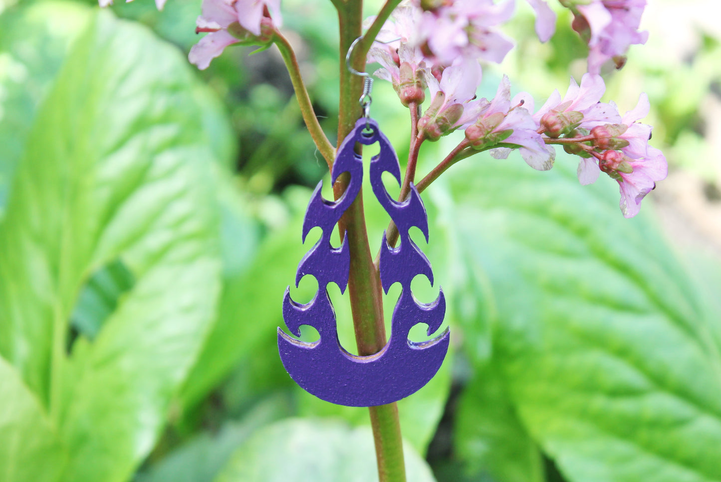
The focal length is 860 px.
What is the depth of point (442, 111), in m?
0.193
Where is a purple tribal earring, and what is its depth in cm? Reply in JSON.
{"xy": [335, 265], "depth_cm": 19.5}
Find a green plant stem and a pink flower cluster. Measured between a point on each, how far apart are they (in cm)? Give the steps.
Green plant stem: at (305, 99), depth ≈ 19.6 cm
Pink flower cluster: at (605, 140), depth ≈ 19.6 cm
Offset in the image plane ≈ 6.9 cm
Depth offset = 19.6 - 19.6 = 0.0 cm
Total distance = sqrt(offset in the image plane^2 + depth offset^2) = sqrt(6.9^2 + 0.0^2) = 6.9 cm
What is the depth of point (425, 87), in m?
0.204
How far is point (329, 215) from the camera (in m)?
0.191
